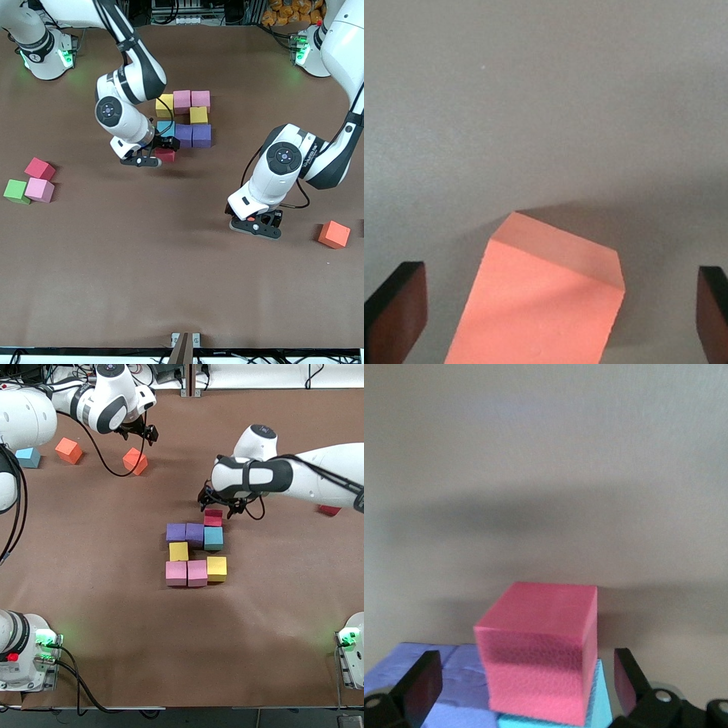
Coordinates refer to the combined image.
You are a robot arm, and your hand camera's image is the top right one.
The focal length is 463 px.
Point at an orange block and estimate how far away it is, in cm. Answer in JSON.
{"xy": [538, 318], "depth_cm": 19.5}
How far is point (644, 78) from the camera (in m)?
0.256
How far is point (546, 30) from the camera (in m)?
0.257
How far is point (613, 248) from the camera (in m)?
0.255
